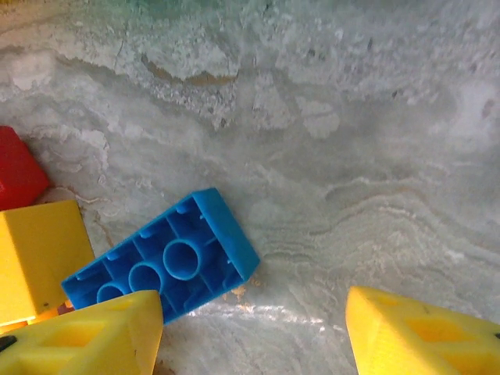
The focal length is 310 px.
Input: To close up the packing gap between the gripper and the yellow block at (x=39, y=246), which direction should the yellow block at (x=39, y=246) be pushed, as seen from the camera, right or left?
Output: right
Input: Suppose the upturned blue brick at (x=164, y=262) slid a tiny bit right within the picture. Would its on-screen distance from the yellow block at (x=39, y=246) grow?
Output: yes
